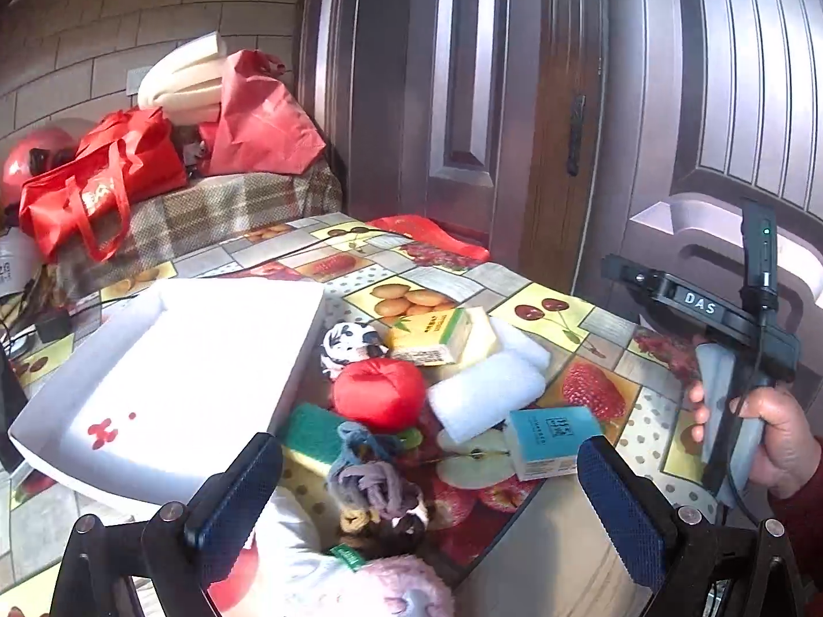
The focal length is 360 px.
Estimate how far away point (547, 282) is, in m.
0.62
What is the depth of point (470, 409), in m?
0.26
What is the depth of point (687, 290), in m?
0.18
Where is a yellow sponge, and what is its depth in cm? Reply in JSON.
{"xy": [480, 333], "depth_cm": 33.3}
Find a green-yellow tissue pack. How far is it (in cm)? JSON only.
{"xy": [429, 336], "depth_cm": 31.6}
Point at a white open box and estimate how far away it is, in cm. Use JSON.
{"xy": [161, 380], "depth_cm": 29.3}
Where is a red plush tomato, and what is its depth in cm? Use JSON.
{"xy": [379, 392], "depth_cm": 24.4}
